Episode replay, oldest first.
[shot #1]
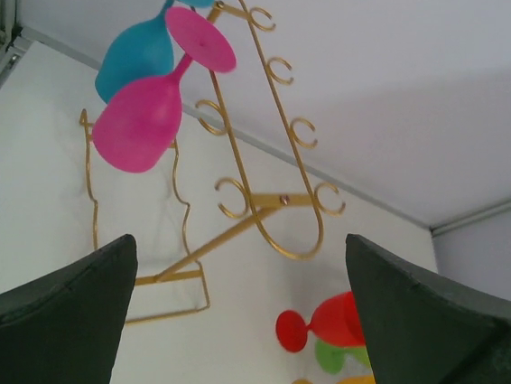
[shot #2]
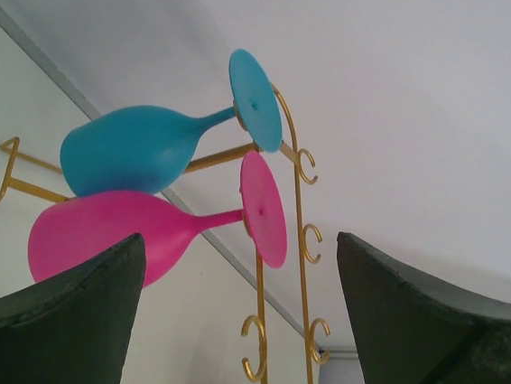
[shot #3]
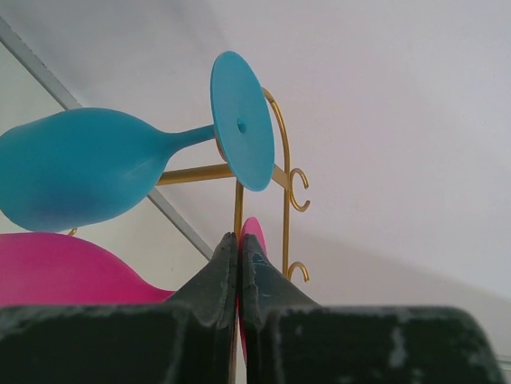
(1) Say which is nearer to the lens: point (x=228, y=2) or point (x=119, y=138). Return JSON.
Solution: {"result": "point (x=119, y=138)"}
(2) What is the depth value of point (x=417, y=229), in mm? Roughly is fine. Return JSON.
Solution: {"result_mm": 552}
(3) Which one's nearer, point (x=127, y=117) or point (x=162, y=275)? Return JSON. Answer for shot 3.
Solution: {"result": "point (x=127, y=117)"}
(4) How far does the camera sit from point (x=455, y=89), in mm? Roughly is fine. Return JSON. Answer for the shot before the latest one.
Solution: {"result_mm": 423}
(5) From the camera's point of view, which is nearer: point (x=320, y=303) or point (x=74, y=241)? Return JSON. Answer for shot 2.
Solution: {"result": "point (x=74, y=241)"}
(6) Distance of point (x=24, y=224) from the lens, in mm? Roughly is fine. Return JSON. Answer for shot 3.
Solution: {"result_mm": 216}
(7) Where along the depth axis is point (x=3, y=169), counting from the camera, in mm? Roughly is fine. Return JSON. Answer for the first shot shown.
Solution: {"result_mm": 497}
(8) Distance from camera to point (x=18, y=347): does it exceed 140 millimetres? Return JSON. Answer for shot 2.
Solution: {"result": false}
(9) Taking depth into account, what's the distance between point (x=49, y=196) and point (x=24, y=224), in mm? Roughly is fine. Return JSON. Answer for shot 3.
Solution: {"result_mm": 36}
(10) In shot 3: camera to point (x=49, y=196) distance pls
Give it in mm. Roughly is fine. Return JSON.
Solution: {"result_mm": 199}
